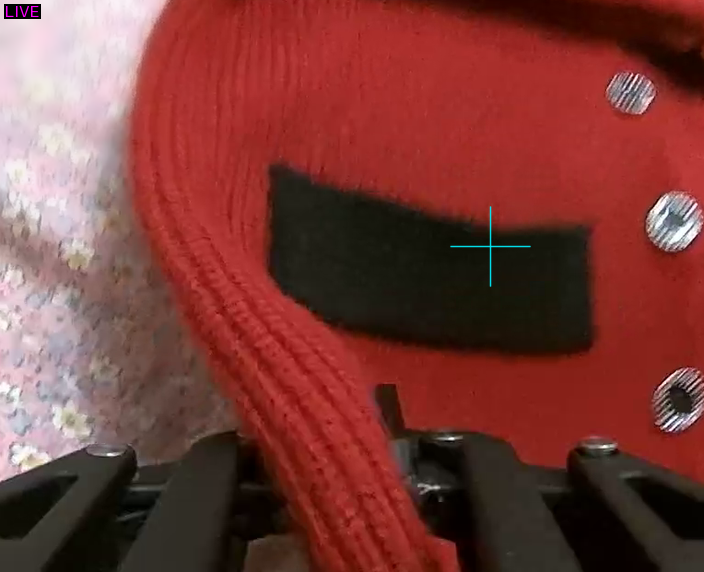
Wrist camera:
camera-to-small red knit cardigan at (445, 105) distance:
24.0 cm
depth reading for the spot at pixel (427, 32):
26.0 cm
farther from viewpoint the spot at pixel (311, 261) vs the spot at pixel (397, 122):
the spot at pixel (397, 122)
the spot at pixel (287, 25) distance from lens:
23.3 cm
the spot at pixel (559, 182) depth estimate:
24.1 cm
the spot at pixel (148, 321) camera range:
17.8 cm
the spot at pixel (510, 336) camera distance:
21.5 cm
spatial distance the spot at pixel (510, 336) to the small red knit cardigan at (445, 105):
8.6 cm
